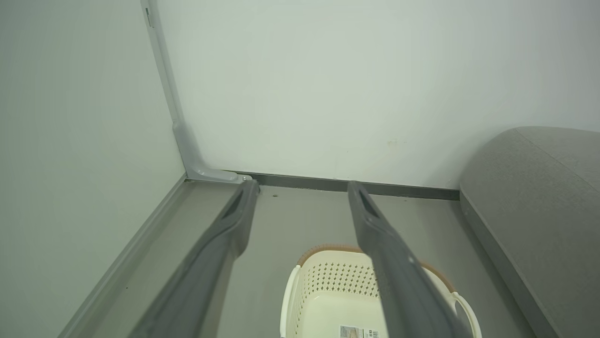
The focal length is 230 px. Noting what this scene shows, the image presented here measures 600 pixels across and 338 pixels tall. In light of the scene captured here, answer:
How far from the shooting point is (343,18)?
512mm

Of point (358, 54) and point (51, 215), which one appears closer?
point (51, 215)

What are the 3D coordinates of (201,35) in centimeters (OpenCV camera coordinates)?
(-24.9, -36.5, 55.4)

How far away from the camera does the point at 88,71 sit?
0.39 metres

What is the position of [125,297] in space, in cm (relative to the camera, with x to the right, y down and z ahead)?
(-41.1, 27.3, 50.9)

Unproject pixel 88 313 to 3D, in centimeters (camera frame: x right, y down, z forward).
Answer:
(-43.6, 27.2, 43.5)

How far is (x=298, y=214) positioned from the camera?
2.424 ft

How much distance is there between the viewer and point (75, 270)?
40.5cm

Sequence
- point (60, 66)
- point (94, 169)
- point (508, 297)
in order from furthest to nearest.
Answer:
point (508, 297) → point (94, 169) → point (60, 66)

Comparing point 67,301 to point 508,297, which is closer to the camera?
point 67,301

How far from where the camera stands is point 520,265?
476 mm

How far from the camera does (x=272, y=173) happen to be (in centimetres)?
81.4

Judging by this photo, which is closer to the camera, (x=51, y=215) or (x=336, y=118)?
(x=51, y=215)

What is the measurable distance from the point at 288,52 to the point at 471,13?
42.7cm

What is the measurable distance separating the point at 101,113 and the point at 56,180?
5.93 inches

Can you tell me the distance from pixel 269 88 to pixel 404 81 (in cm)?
36.2

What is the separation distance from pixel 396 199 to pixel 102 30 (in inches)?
35.42

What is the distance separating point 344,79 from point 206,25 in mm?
370

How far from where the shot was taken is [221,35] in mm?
552

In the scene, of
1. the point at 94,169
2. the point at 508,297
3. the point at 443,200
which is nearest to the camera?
the point at 94,169

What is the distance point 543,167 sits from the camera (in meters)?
0.47

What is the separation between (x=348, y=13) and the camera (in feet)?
1.66

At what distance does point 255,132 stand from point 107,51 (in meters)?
0.39
